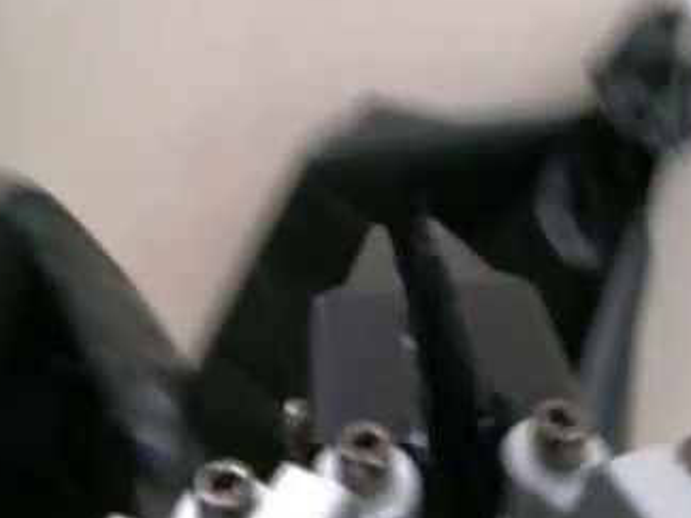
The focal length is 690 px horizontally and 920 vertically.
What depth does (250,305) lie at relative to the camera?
0.467 metres

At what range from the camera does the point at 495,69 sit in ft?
1.481

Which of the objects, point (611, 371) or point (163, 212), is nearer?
point (611, 371)

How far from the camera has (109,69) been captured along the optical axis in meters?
0.608

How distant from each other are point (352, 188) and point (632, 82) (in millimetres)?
164

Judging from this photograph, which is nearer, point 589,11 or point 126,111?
point 589,11

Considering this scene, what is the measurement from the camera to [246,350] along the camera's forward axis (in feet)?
1.559

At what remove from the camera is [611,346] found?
1.181 ft

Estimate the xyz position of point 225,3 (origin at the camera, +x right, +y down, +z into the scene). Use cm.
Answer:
(-9.7, -15.3, 55.0)

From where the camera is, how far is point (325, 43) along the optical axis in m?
0.509

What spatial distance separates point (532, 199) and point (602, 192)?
0.041 metres

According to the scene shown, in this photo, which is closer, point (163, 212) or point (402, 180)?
point (402, 180)

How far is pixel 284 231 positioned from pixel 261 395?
9.5cm

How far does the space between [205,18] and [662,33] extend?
34.3 centimetres

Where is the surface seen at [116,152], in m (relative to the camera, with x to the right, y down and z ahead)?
(-0.203, -0.071, 0.605)

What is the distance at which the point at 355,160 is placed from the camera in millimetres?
426

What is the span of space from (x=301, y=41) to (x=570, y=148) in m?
0.212

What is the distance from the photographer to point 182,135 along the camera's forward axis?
1.874ft

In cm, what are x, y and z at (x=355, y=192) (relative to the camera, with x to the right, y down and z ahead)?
(0.5, -3.1, 42.8)

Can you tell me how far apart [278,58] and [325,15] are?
45 millimetres

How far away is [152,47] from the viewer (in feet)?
1.922
